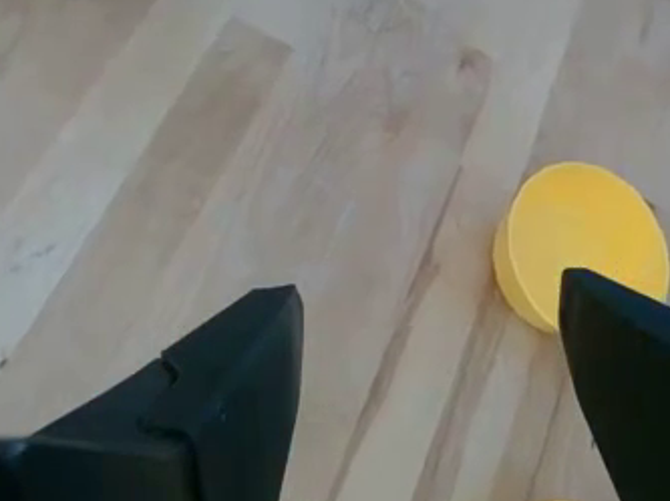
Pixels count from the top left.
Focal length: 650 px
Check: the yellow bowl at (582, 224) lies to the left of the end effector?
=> Nope
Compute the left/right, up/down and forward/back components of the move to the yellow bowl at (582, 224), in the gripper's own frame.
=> Right by 14.2 cm / down by 13.2 cm / forward by 32.8 cm
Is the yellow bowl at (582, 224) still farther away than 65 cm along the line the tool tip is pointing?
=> Nope
